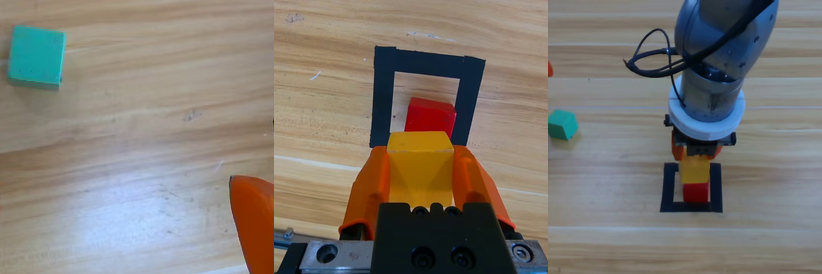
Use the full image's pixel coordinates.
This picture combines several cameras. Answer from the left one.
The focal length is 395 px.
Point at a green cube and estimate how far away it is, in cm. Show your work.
Pixel: (37, 55)
Endpoints: (32, 85), (40, 28)
Size in pixels = sqrt((40 - 32)^2 + (85 - 28)^2) = 58 px
Real size ≈ 4.3 cm
Depth = focal length * real size / size in pixels = 395 * 4.3 / 58 = 29.3 cm
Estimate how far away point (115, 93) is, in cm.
34.7
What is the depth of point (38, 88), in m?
0.339
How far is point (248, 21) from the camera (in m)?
0.354
